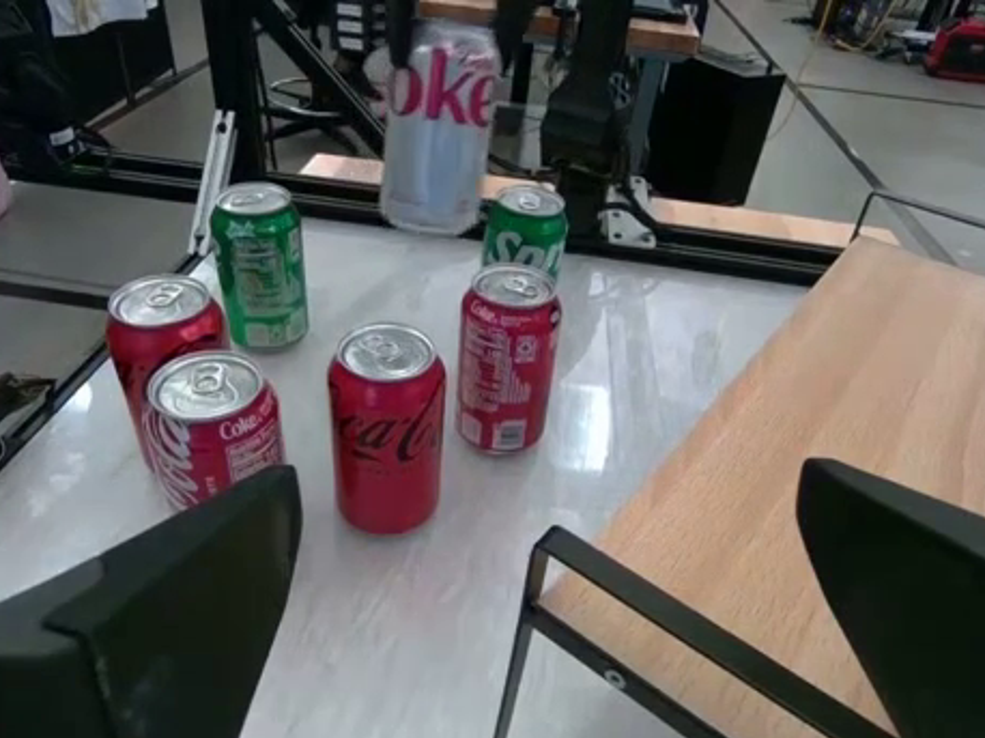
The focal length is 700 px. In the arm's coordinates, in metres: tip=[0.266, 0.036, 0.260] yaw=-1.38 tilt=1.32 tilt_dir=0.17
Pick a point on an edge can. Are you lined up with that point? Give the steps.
Edge can: pixel (527, 226)
Going straight down, the gripper lands: below the picture
Error right in the picture ≈ 0.031 m
Error up in the picture ≈ 0.426 m
Picture right, in the arm's axes = (cos(yaw), sin(yaw)) = (cos(-1.38), sin(-1.38)) = (0.190, -0.982)
Picture up, in the arm's axes = (-sin(yaw), cos(yaw)) = (0.982, 0.190)
Move = error right × picture right + error up × picture up = 0.031 × (0.190, -0.982) + 0.426 × (0.982, 0.190) = (0.424, 0.050) m
Goal = tip + move = (0.266, 0.036) + (0.424, 0.050) = (0.690, 0.086) m
Distance to move = √(0.424² + 0.050²) = 0.427 m
Lined up (within 0.02 m)? 0.427 ≥ 0.02, so no
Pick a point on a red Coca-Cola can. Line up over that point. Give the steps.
Red Coca-Cola can: pixel (386, 377)
Going straight down, the gripper lands: below the picture
Error right in the picture ≈ -0.053 m
Error up in the picture ≈ 0.218 m
Picture right, in the arm's axes = (cos(yaw), sin(yaw)) = (cos(-1.38), sin(-1.38)) = (0.190, -0.982)
Picture up, in the arm's axes = (-sin(yaw), cos(yaw)) = (0.982, 0.190)
Move = error right × picture right + error up × picture up = -0.053 × (0.190, -0.982) + 0.218 × (0.982, 0.190) = (0.204, 0.093) m
Goal = tip + move = (0.266, 0.036) + (0.204, 0.093) = (0.470, 0.129) m
Distance to move = √(0.204² + 0.093²) = 0.224 m
Lined up to begin with (within 0.02 m)? 0.224 ≥ 0.02, so no
